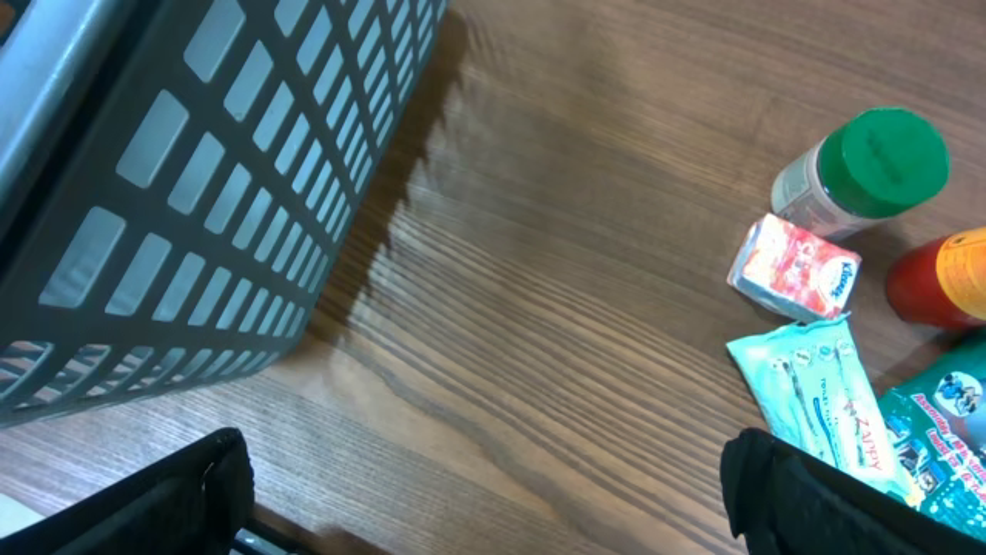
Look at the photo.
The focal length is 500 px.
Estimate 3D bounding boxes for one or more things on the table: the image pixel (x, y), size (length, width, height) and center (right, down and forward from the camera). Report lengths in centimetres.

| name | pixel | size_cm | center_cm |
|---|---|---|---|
| green lid bottle | [885, 162] | [6.7, 6.2, 8.8] | [24.1, -6.2, 34.1] |

